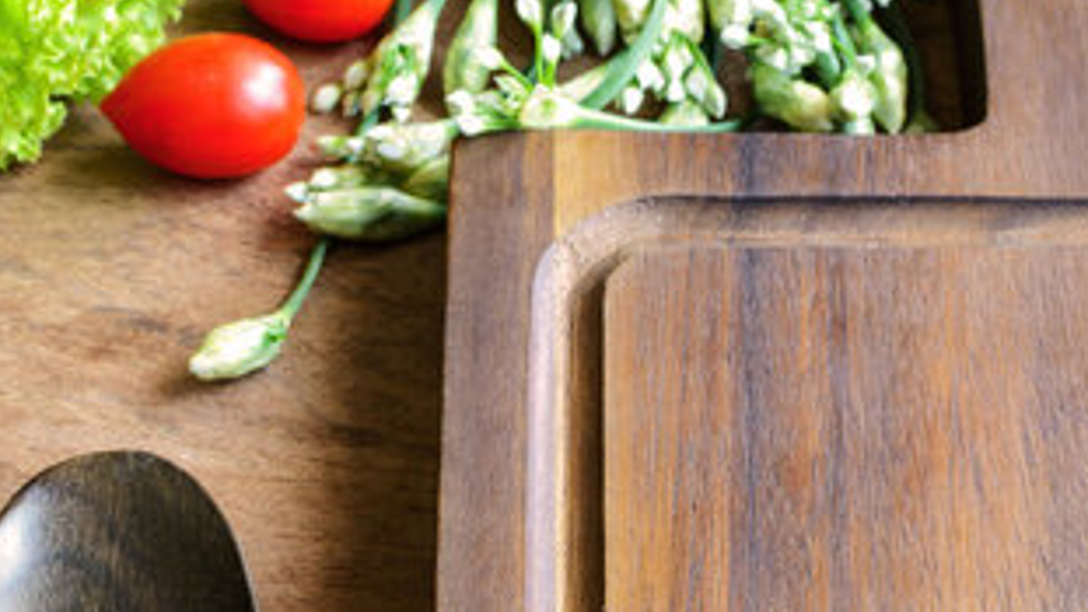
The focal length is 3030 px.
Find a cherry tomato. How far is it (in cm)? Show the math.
Location: (211, 106)
Edge pixels: (103, 110), (302, 103)
Span in pixels = √((302 - 103)² + (110 - 103)²) = 199 px
Physical span ≈ 3.2 cm
Distance = focal length · physical span / span in pixels = 3030 · 3.2 / 199 = 48.7 cm
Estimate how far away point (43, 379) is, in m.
0.47
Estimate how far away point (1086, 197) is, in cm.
46.8
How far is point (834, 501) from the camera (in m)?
0.44
